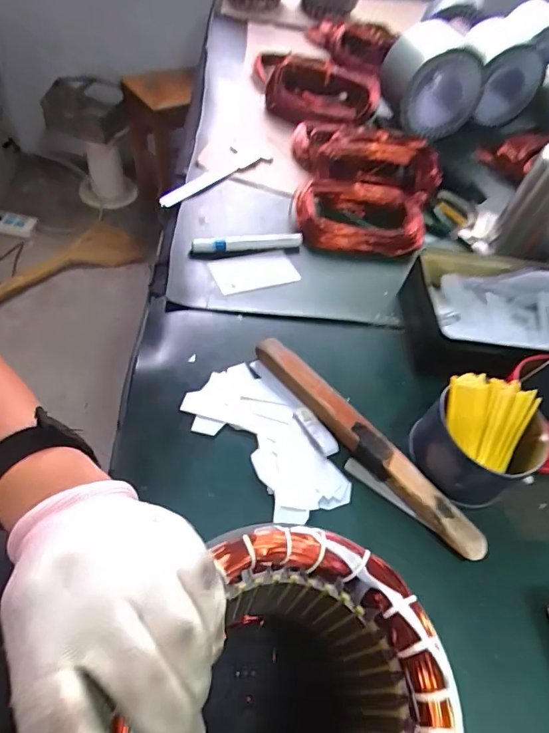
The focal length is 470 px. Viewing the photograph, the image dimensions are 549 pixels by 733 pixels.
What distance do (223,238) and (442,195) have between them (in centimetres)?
39.3

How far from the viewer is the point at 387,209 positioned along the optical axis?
70.3cm

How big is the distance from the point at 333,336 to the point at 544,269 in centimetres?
27.5

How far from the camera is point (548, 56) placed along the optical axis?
2.916 feet

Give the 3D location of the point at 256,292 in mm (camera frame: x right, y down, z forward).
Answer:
(-21, -90, 568)

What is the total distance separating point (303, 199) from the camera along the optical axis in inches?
27.20

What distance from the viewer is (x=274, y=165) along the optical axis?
2.474 ft

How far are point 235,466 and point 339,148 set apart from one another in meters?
0.551

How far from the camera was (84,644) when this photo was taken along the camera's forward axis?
170mm

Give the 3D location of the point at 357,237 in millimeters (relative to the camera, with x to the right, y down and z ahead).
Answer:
(114, -178, 644)

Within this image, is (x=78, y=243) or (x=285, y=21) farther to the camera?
(x=78, y=243)

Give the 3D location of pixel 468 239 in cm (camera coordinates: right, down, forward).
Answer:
(29.1, -19.0, 70.1)

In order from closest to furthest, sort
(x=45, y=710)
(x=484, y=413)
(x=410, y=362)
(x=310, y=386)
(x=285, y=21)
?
(x=45, y=710)
(x=484, y=413)
(x=310, y=386)
(x=410, y=362)
(x=285, y=21)

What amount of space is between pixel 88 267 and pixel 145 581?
5.302ft

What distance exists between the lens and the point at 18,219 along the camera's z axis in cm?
169.7

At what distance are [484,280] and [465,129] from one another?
480 mm

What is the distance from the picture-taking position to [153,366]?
0.482m

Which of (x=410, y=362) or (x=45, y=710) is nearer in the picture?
(x=45, y=710)

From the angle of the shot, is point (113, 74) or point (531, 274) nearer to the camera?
point (531, 274)

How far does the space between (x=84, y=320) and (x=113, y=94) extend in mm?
796

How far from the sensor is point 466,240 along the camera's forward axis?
0.704 meters

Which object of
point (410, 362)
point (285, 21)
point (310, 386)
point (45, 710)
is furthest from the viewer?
point (285, 21)

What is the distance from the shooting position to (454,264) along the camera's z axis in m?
0.583
